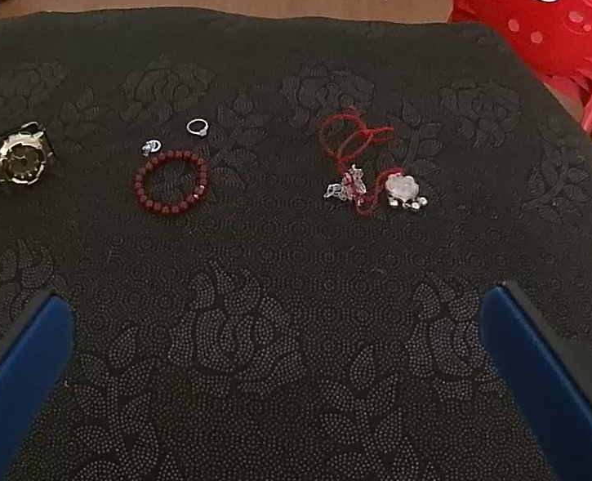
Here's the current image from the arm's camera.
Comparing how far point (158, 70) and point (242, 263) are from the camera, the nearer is point (242, 263).
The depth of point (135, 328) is 35cm.
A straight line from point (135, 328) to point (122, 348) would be 2cm long.
